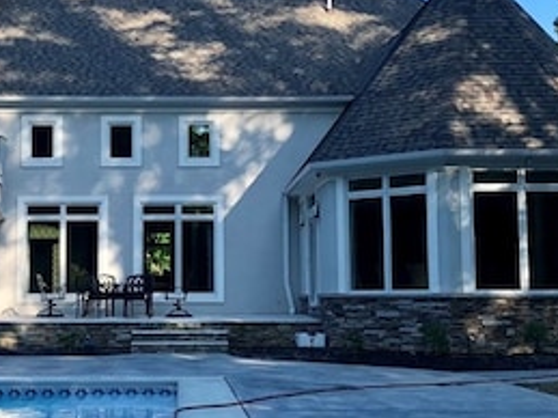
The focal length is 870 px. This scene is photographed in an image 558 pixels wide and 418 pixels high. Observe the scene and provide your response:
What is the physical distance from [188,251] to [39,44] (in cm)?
694

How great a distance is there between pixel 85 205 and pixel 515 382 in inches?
461

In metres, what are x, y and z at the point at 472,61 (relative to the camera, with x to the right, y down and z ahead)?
(3.85, -2.99, 18.17)

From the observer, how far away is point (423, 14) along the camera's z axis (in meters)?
20.1

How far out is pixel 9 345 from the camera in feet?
56.9

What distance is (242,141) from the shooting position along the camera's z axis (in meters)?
22.0

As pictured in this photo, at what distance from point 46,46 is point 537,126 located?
1267 cm

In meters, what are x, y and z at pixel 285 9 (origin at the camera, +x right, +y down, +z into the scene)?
(0.14, -5.75, 25.25)

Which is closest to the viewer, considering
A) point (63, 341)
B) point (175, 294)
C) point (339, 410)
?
point (339, 410)

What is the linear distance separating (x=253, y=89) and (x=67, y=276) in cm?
660

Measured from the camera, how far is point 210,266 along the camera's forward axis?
71.0 ft

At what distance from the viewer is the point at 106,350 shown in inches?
684

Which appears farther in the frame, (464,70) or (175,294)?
(175,294)

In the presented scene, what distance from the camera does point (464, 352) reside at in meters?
16.4

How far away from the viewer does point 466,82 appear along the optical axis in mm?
17708

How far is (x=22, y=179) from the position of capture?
828 inches

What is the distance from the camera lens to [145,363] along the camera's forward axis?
15306 mm

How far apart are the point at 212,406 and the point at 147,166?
480 inches

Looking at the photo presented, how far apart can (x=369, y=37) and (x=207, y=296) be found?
8.56 meters

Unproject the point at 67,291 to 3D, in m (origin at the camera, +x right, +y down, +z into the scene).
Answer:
(-5.19, 2.03, 20.92)

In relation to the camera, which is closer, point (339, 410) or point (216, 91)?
point (339, 410)

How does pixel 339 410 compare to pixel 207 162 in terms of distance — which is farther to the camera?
pixel 207 162

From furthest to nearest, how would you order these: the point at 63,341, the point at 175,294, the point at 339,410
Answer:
the point at 175,294
the point at 63,341
the point at 339,410
